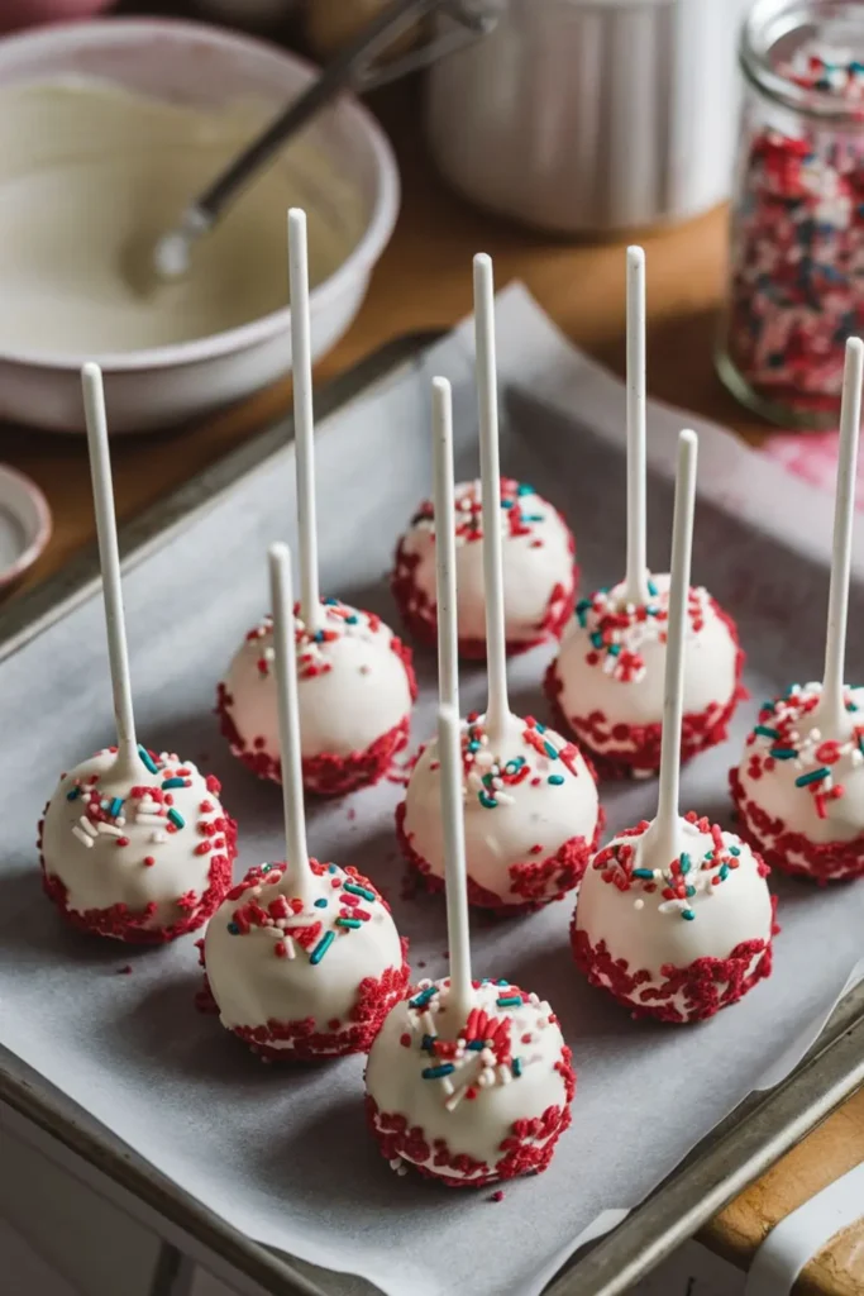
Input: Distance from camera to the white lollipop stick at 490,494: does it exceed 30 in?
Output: no
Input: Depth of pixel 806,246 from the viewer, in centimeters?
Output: Close to 73.5 cm.
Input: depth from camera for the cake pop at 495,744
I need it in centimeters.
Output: About 65.6 cm.
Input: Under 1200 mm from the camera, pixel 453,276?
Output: yes
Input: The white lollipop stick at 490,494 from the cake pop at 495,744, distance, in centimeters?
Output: I get 5.6 cm.
